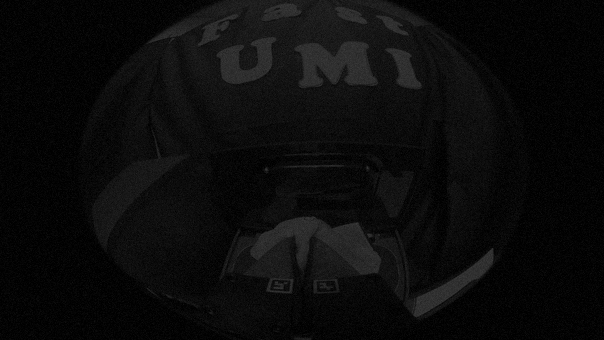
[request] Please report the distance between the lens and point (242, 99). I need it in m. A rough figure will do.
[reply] 0.62m
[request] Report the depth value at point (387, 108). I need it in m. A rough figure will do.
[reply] 0.61m
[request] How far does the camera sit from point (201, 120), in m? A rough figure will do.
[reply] 0.62m
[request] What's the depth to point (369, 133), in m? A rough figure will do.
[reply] 0.69m
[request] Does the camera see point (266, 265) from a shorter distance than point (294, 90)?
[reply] yes
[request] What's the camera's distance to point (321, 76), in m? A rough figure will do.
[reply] 0.57m
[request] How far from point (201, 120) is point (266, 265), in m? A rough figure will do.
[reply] 0.85m
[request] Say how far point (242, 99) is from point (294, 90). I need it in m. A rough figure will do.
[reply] 0.27m
